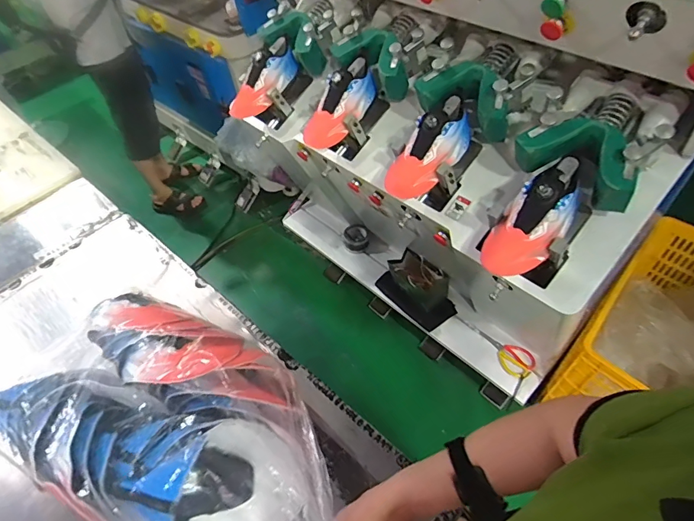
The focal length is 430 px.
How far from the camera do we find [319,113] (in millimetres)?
1105

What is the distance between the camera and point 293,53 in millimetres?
1276

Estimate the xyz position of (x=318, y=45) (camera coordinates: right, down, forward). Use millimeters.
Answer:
(-81, -613, 1240)

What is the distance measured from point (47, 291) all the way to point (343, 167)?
2.534 feet

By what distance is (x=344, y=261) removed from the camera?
5.764ft

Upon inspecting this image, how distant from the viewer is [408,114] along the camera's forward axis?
1.194m

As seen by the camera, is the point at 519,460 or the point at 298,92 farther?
the point at 298,92

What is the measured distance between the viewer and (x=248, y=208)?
224.7cm

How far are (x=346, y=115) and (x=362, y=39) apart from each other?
223 mm

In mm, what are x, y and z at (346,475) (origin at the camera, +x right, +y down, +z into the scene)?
(-1, 343, 693)

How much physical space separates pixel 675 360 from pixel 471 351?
71.2cm

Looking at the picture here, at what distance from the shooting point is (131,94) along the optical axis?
1836 millimetres

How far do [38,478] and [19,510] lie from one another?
0.456ft

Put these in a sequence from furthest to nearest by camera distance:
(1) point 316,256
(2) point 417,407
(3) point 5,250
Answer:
(1) point 316,256 > (2) point 417,407 > (3) point 5,250

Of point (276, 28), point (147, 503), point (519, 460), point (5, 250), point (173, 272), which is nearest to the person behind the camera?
point (519, 460)

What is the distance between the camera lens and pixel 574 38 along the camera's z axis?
2.631 ft

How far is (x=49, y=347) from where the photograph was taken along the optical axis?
89.1 centimetres

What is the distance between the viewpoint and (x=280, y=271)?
6.792 feet

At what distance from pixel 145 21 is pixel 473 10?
4.786 ft

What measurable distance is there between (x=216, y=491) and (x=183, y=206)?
6.318 feet

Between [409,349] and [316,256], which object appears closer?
[409,349]

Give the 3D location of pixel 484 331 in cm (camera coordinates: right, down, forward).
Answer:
(49.7, 25.8, 156.8)

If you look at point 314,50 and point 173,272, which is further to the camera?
point 314,50
